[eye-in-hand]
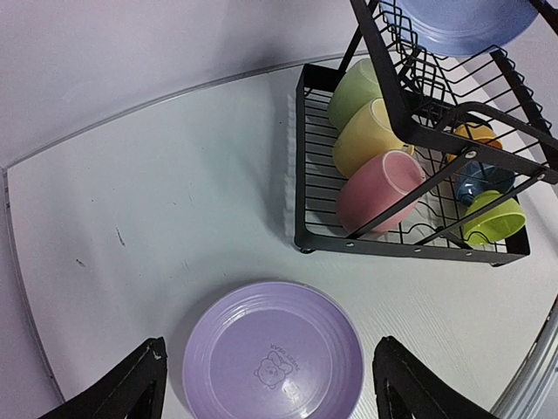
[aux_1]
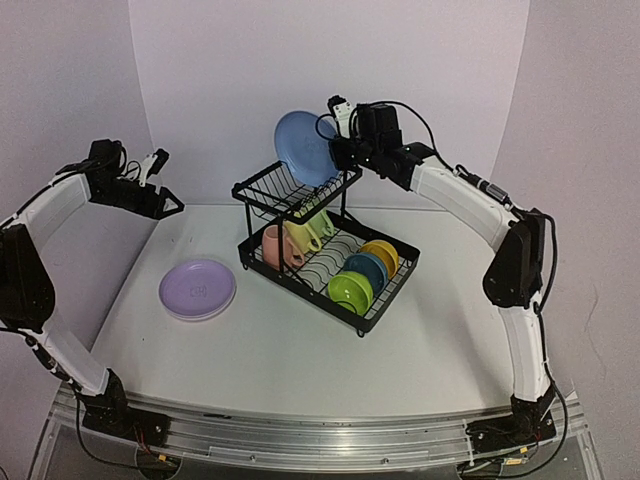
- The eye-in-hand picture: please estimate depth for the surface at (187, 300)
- The range from the camera to the surface at (187, 300) is 322 millimeters.
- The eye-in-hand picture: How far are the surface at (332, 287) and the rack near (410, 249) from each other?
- Measured in 3D, the distance from the surface at (332, 287) to the rack near (410, 249) is 109 millimeters.
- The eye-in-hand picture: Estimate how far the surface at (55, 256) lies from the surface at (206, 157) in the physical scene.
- Going straight from the surface at (206, 157) to the surface at (55, 256) covers 248 millimeters.
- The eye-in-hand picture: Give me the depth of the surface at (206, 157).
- The depth at the surface at (206, 157) is 405 millimeters.
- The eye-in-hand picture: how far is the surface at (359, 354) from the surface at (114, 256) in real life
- The surface at (359, 354) lies at a distance from the surface at (114, 256) of about 311 millimeters.
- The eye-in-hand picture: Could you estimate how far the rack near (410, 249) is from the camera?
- From where the picture was taken, the rack near (410, 249) is about 341 millimeters away.
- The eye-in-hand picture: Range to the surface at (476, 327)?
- From the look of it, the surface at (476, 327) is 367 millimeters from the camera.
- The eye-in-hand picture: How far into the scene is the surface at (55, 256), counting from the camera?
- The surface at (55, 256) is at a depth of 307 millimeters.
